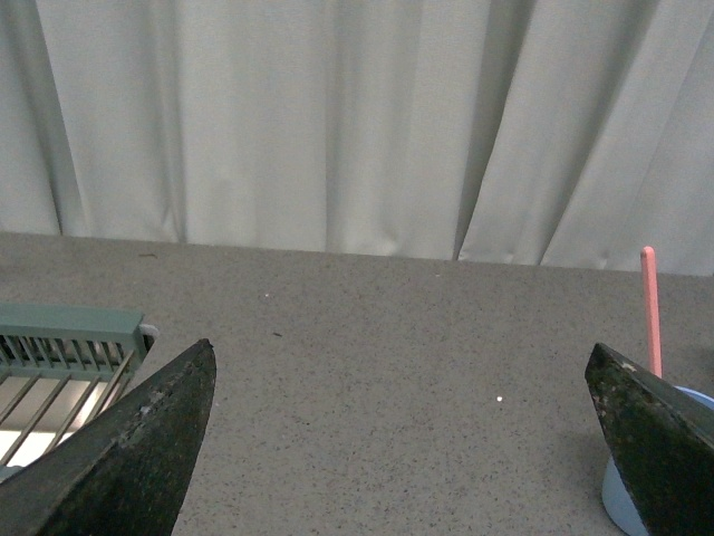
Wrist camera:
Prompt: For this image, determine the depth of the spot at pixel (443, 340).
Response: 52.3 centimeters or so.

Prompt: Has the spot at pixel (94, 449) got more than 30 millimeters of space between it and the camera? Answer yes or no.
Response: Yes

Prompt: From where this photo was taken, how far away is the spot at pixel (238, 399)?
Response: It's roughly 43.3 centimeters from the lens.

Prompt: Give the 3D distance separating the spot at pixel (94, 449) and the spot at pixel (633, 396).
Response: It's about 9.3 centimeters.

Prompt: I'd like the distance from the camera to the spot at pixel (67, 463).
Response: About 6.2 centimeters from the camera.

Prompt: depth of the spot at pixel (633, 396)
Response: Approximately 8.4 centimeters.

